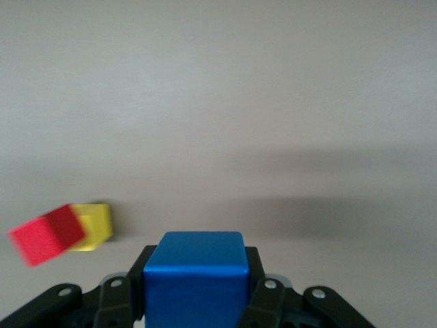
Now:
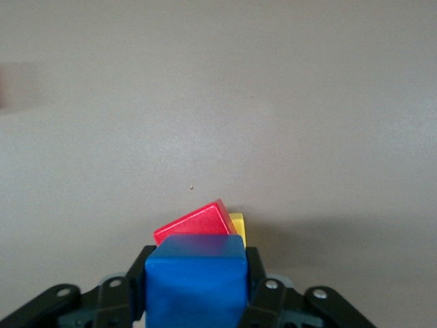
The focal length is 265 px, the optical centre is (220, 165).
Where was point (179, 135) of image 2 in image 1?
[57, 147]
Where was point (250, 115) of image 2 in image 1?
[107, 135]
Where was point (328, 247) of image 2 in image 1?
[163, 232]
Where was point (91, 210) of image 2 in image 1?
[3, 197]
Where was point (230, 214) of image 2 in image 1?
[92, 208]
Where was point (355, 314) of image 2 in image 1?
on the gripper
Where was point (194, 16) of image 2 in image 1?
[60, 47]
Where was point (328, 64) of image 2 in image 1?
[166, 95]
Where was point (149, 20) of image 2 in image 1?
[24, 48]
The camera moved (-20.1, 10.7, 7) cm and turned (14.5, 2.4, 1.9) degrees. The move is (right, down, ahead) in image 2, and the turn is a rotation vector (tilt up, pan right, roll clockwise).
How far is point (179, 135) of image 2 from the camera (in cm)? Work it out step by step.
Match in image 1: (57, 147)
Lens distortion: small
With the camera's turn undone = (57, 147) rotated by (-14.5, -2.4, -1.9) degrees = (39, 221)
Parallax in x = 39 − 179 = -140 px
Pixels from centre = 39 − 220 = -181 px
Depth = (focal length × move right − pixels from centre × move ahead) ÷ parallax = (265 × (-20.1) − (-181) × 7) ÷ (-140) = (-5326.5 − (-1267)) ÷ (-140) = -4059.5 ÷ (-140) = 29.0 cm
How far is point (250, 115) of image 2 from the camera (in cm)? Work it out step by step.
Match in image 1: (107, 135)
Lens distortion: small
With the camera's turn undone = (107, 135) rotated by (-14.5, -2.4, -1.9) degrees = (93, 207)
Parallax in x = 93 − 250 = -157 px
Pixels from centre = 93 − 220 = -127 px
Depth = (focal length × move right − pixels from centre × move ahead) ÷ parallax = (265 × (-20.1) − (-127) × 7) ÷ (-157) = (-5326.5 − (-889)) ÷ (-157) = -4437.5 ÷ (-157) = 28.3 cm
